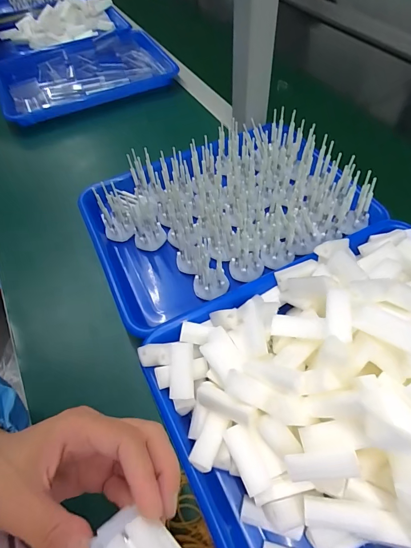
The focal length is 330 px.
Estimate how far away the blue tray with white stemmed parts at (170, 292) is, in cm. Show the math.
Edge pixels: (127, 332), (384, 207)
True size ≈ 35.7 cm
Size in the image = √((384 − 127)² + (332 − 207)²) = 286 px
Distance = focal length × true size ÷ size in the image = 330 × 35.7 ÷ 286 = 41.2 cm
